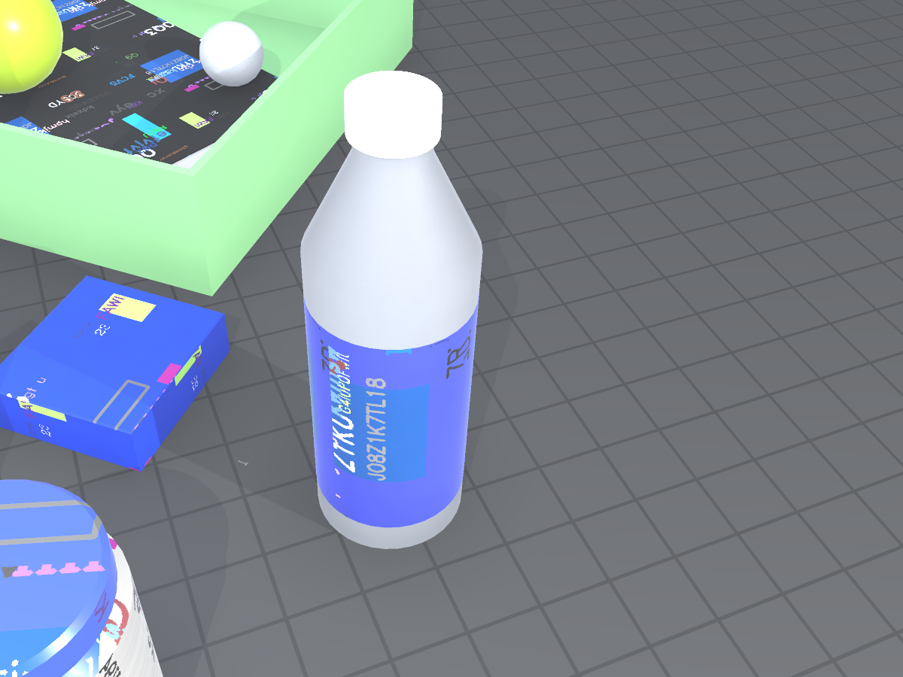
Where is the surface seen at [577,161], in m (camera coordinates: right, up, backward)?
(0.080, 0.112, -0.629)

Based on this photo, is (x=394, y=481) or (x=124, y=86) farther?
(x=124, y=86)

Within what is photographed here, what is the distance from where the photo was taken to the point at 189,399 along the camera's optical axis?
1.508ft

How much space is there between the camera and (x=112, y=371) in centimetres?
44.0

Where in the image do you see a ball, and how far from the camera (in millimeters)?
[231, 53], 608 millimeters

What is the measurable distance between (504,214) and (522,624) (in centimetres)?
27.0

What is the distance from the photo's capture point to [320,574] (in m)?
0.400

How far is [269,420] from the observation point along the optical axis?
1.505 ft

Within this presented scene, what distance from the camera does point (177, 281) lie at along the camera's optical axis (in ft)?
1.708

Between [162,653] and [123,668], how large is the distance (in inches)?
3.38

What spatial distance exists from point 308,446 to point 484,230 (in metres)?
0.186

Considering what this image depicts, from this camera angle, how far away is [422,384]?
1.137ft

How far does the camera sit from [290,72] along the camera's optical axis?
21.38 inches

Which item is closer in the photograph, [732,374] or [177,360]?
[177,360]

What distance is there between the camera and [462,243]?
12.86 inches

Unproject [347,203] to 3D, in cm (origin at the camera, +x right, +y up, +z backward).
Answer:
(-3.3, 4.3, -31.4)

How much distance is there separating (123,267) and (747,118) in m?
0.421

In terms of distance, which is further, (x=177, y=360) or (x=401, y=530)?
(x=177, y=360)
